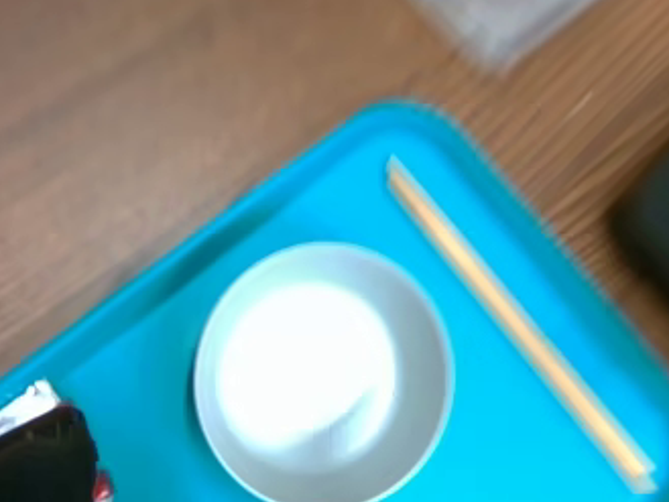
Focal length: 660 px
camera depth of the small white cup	34.2cm.
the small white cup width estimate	12.2cm.
